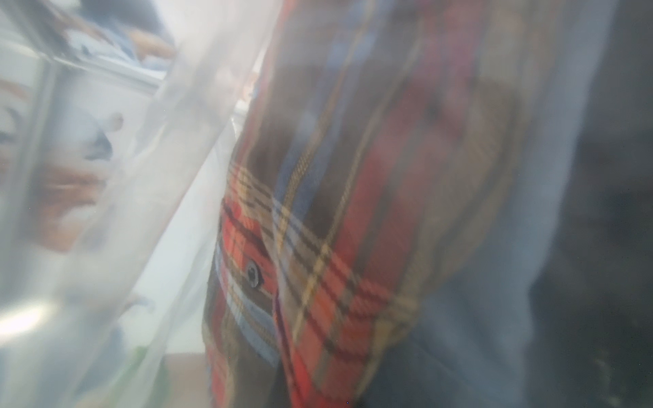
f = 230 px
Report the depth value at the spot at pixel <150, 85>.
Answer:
58.4 centimeters
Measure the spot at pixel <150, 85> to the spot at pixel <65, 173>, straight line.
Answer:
26.7 centimeters
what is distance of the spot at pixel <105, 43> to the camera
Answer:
48.4 centimeters
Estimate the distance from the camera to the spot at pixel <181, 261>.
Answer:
60.2 centimeters
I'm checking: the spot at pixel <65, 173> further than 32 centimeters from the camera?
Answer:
yes
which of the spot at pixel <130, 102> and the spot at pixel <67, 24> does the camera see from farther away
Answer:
the spot at pixel <130, 102>
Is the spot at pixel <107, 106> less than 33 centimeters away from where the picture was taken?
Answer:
no
